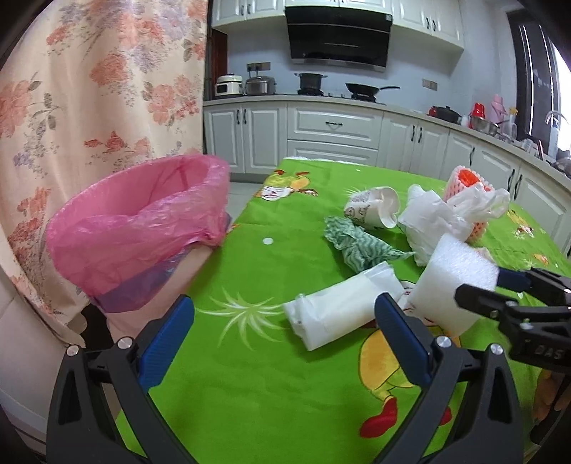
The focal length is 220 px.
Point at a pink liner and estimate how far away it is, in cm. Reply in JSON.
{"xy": [143, 228], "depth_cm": 13.2}
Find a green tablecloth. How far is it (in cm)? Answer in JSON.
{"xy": [267, 375], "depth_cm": 13.0}
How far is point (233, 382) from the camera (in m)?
0.124
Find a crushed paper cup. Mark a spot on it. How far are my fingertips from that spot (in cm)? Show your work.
Where the fingertips would meet: at (283, 292), depth ≈ 13.1 cm
Crushed paper cup: at (374, 207), depth ≈ 23.0 cm
Ahead = object depth - fingertip depth = 23.0 - 13.1 = 9.9 cm
Right of the fingertips ≈ 10.1 cm
Down from the fingertips ≈ -6.6 cm
Distance = √(ahead² + right² + down²) = √(9.9² + 10.1² + (-6.6)²) = 15.6 cm
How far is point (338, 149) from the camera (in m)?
1.603
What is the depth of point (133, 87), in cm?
28.9
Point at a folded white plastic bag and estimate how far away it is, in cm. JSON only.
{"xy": [342, 303], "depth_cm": 15.0}
